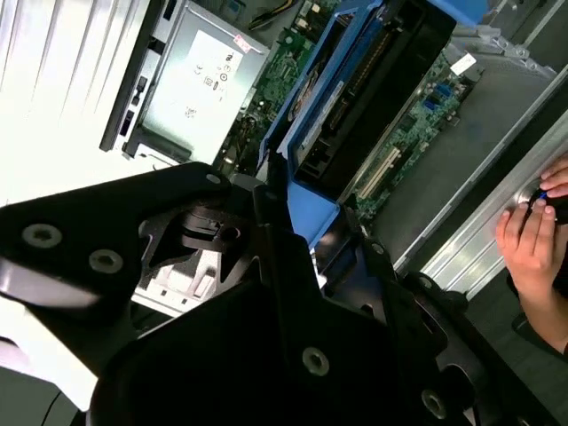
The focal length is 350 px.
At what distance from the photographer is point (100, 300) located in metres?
0.062

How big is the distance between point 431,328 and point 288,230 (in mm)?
55

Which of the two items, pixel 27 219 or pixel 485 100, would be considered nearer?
pixel 27 219

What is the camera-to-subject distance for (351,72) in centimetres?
13.0

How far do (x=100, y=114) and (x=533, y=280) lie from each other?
712mm

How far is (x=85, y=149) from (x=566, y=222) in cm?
71.1

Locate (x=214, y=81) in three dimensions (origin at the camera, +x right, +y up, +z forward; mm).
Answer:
(-61, 117, 315)

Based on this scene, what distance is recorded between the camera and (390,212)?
19.41 inches

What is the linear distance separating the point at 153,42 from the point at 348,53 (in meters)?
0.219

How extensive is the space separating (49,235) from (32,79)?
51.6 cm

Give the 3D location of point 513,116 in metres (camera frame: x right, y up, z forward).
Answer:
(0.227, 0.093, 0.342)

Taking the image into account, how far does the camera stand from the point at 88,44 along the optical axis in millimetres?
440

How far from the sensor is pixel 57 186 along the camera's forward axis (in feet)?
1.738

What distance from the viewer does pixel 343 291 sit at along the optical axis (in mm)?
118

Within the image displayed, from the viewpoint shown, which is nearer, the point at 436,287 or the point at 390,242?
the point at 436,287

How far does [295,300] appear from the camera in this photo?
0.254ft

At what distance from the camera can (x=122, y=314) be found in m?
0.069

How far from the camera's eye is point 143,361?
0.188 feet

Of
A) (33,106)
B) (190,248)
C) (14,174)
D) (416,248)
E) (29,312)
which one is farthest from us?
(14,174)

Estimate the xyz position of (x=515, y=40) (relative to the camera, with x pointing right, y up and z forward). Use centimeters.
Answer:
(28.6, 21.0, 42.7)

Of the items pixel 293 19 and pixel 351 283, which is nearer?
pixel 351 283

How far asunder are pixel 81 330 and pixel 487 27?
1.267ft

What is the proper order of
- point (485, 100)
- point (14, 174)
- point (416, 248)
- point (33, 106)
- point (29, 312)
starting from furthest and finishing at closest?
point (14, 174) > point (33, 106) > point (485, 100) > point (416, 248) > point (29, 312)
